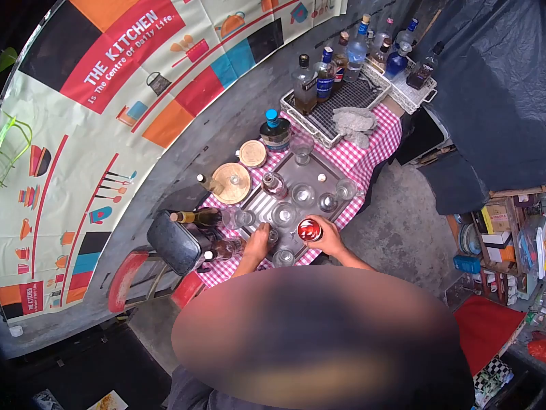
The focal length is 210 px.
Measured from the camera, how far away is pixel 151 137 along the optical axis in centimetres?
41.1

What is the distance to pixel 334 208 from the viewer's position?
2.592 ft

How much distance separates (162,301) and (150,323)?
364mm

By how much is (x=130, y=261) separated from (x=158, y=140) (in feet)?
1.767

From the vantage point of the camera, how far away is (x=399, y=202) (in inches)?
57.27

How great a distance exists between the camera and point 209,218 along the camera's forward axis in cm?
69.3

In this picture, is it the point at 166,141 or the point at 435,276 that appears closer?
the point at 166,141

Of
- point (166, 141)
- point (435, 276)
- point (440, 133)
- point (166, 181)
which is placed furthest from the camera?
point (435, 276)

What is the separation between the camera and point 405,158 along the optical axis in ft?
4.384

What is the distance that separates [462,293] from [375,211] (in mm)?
1338

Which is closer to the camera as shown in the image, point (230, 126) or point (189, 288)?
point (230, 126)

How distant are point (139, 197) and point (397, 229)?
65.33 inches

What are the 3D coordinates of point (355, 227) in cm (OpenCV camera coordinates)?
(61.0, 17.3, 146.3)

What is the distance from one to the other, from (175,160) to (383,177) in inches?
57.42

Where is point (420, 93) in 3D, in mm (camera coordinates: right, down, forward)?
(718, -549, 732)

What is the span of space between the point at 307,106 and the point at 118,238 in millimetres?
827

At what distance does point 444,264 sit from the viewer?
4.507 ft

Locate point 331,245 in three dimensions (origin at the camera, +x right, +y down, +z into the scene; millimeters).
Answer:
(177, 126, 619)

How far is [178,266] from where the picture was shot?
590 millimetres

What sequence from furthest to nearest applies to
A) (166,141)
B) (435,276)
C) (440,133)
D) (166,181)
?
1. (435,276)
2. (440,133)
3. (166,181)
4. (166,141)

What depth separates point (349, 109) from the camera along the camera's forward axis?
64.8 cm

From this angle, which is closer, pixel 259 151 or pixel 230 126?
pixel 230 126

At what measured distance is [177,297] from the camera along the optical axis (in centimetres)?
113.1
